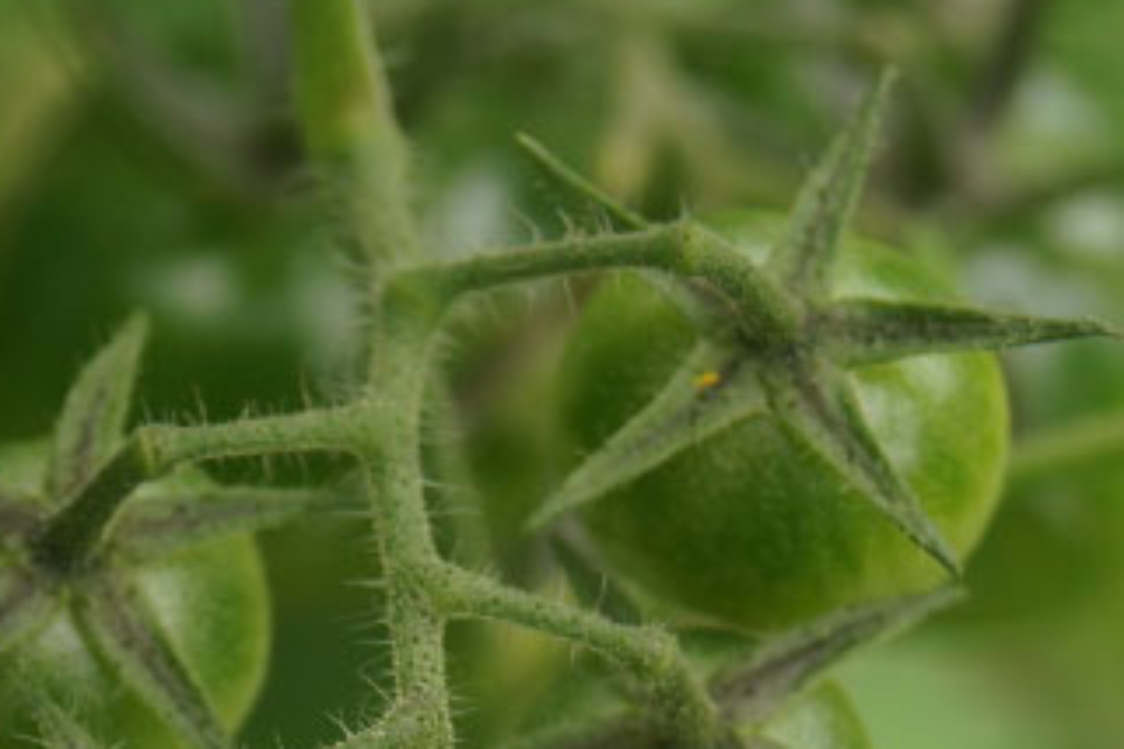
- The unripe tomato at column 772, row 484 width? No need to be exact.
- approximately 2 cm
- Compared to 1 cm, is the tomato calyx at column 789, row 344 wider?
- yes
